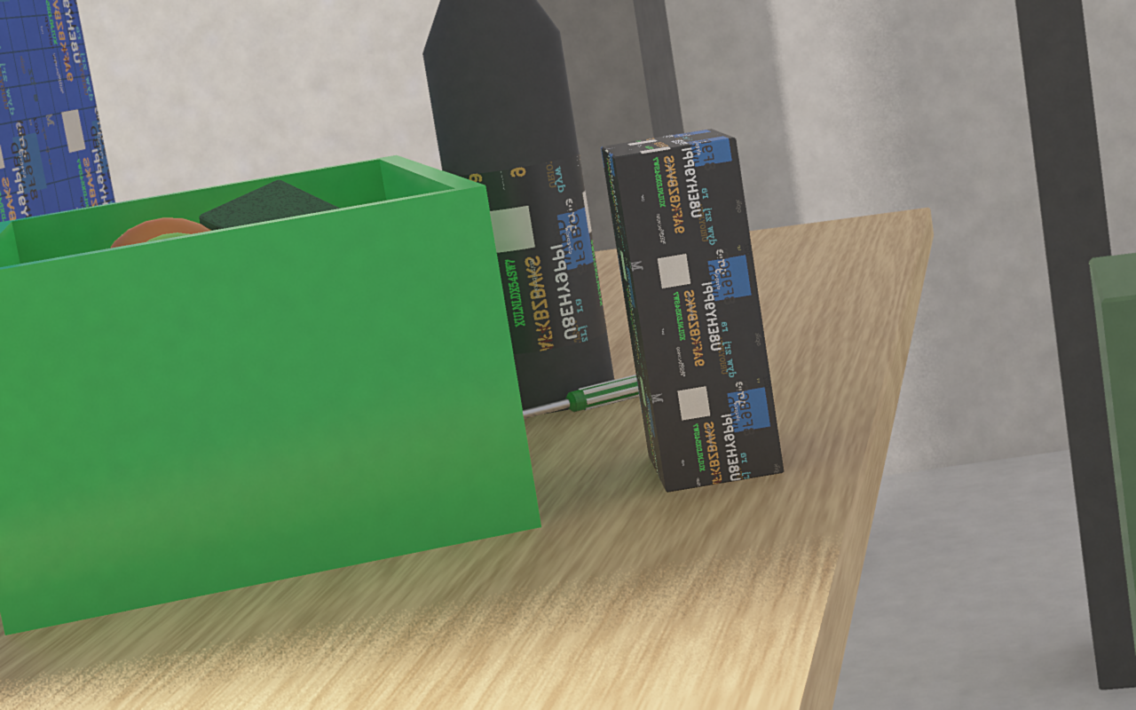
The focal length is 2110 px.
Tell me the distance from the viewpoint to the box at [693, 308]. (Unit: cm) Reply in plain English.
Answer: The depth is 105.1 cm.
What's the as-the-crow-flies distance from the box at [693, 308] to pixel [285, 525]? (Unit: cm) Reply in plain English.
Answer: The distance is about 22.8 cm.
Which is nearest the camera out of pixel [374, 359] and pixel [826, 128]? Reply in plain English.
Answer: Pixel [374, 359] is closest.
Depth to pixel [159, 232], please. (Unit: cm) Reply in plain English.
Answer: 114.8 cm.
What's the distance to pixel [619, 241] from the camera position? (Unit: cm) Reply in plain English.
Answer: It's about 109.8 cm away.
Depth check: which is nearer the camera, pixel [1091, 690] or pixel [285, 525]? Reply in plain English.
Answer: Going with pixel [285, 525].
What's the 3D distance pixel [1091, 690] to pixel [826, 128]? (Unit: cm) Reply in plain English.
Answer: Just about 172.7 cm.
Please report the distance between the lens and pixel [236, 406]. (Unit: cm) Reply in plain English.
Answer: Pixel [236, 406] sits about 99.9 cm away.
